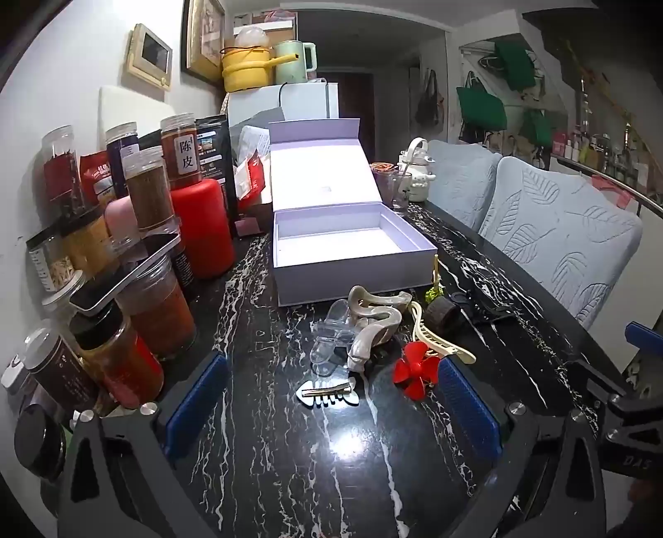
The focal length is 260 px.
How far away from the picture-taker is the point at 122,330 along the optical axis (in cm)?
16.8

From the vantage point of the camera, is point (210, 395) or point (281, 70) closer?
point (210, 395)

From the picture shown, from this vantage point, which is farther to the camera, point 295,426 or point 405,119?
point 405,119

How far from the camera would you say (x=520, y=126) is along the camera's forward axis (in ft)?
5.124

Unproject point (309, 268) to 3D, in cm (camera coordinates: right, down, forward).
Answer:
(-2.5, -1.4, 30.5)

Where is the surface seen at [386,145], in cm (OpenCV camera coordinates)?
(83.7, -200.3, 334.1)

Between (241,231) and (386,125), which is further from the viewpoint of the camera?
(386,125)

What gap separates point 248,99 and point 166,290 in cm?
105.5

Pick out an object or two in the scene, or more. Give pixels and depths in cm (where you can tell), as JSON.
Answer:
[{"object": "black marble table", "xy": [257, 455], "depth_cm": 16.3}, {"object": "glass cup", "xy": [398, 190]}, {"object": "fishbone-shaped clip", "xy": [327, 395], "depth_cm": 21.4}, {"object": "red flower clip", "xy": [414, 368], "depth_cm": 20.7}, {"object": "black clip", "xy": [481, 308], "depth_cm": 28.0}, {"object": "cream banana clip", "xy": [439, 339], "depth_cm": 24.1}]

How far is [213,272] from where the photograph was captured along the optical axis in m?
0.385

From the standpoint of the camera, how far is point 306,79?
0.904 m

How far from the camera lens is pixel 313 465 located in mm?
158

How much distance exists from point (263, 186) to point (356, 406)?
0.432 m

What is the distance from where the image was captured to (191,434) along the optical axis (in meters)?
0.066

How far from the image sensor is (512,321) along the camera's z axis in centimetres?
27.5

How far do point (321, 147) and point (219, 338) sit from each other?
1.604 feet

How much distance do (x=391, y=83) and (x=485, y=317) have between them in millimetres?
3726

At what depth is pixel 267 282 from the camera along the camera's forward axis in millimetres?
376
